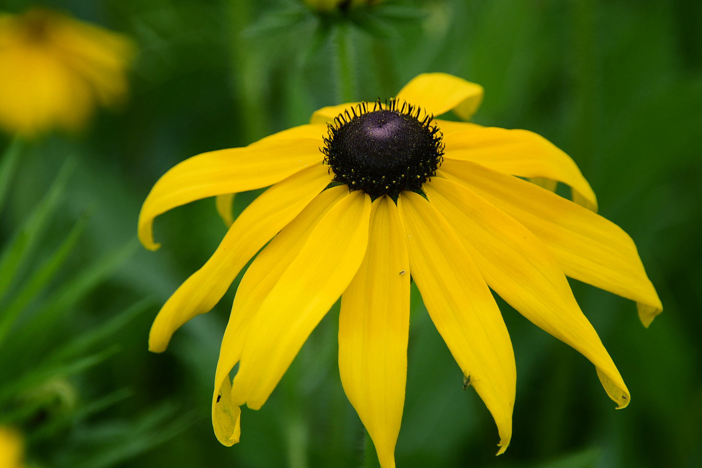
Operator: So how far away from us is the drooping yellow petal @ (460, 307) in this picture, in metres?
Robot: 0.139 m
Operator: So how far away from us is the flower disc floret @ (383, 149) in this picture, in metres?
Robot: 0.151 m
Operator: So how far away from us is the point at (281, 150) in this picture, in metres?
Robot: 0.161 m
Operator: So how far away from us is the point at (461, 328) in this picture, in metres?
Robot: 0.137 m
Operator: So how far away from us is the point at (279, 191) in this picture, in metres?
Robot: 0.155 m
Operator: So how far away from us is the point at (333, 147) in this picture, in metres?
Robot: 0.155 m
